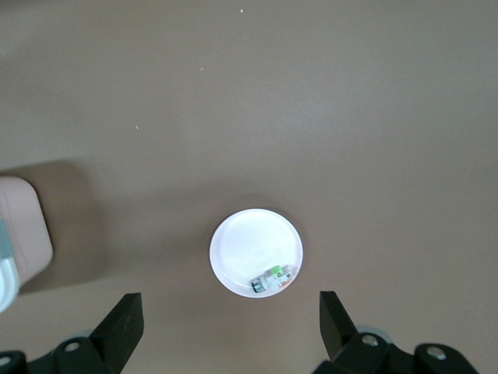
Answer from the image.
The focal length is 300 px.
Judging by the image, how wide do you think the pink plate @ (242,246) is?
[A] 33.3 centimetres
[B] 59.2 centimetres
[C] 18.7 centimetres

C

